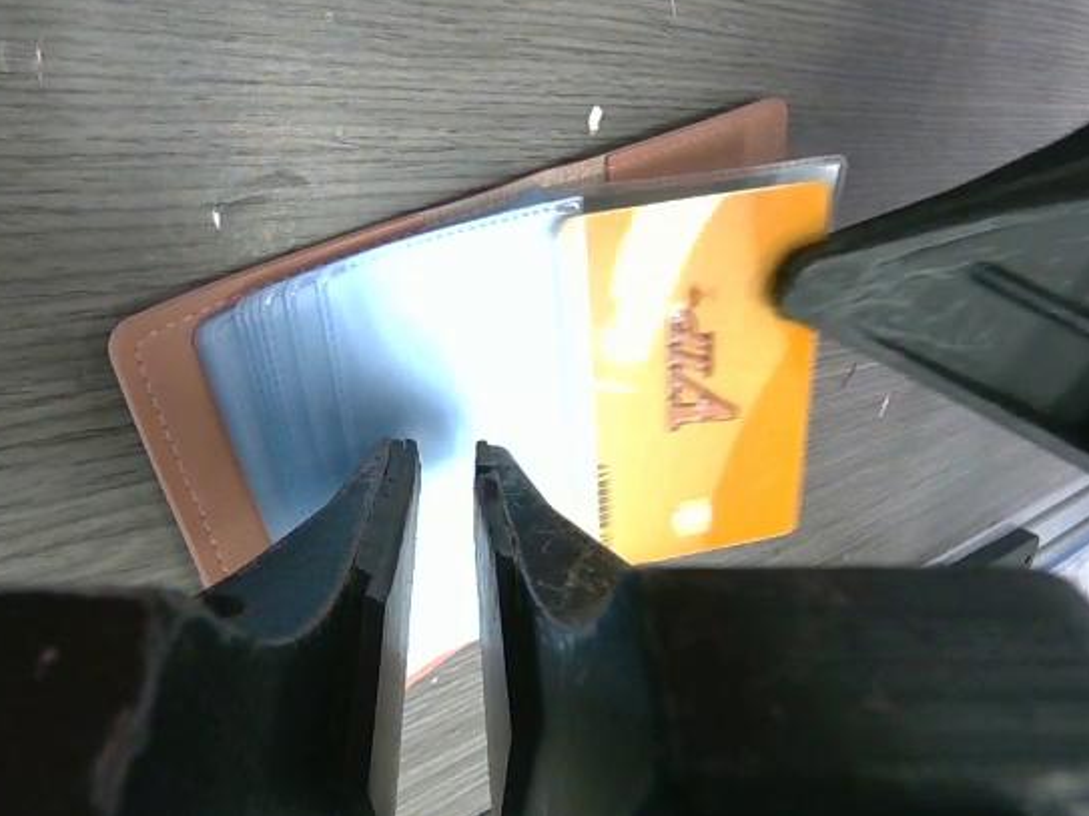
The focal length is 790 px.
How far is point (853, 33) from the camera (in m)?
0.199
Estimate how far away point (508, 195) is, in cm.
15.1
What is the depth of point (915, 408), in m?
0.297
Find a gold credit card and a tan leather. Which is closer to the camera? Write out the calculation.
Gold credit card: pixel (702, 371), depth: about 16.4 cm
Tan leather: pixel (149, 349), depth: about 12.3 cm
Compare the depths: 12.3 < 16.4
Answer: tan leather
